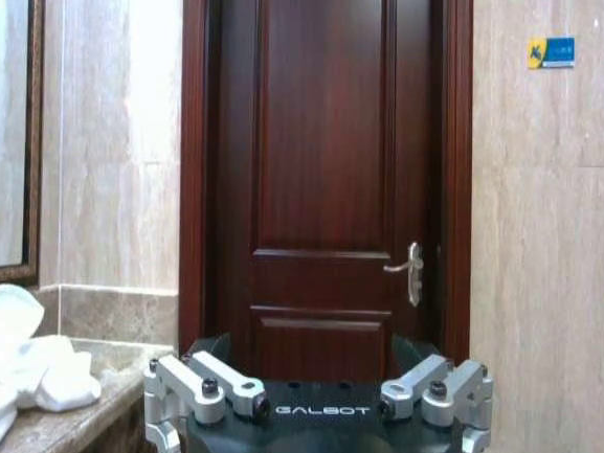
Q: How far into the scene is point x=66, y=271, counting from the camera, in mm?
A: 1028 mm
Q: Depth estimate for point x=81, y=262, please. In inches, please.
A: 40.5 in
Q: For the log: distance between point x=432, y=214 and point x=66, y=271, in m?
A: 1.127 m
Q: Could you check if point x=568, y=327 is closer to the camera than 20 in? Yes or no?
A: No
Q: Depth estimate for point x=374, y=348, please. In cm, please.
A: 108.7 cm
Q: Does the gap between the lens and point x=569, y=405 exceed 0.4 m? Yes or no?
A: Yes
